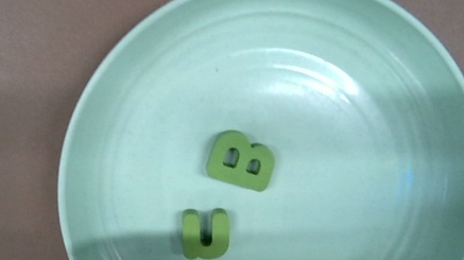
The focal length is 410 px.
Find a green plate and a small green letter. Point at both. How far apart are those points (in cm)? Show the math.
Green plate: pixel (303, 62), depth ≈ 19.8 cm
Small green letter: pixel (239, 162), depth ≈ 19.6 cm
Offset across the image ≈ 5.7 cm
Depth offset = 19.8 − 19.6 = 0.2 cm
Total distance = √(offset across the image² + depth offset²) = √(5.7² + 0.2²) = 5.7 cm
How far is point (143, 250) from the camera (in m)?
0.206
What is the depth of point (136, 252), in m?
0.205
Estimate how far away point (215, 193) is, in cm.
20.6
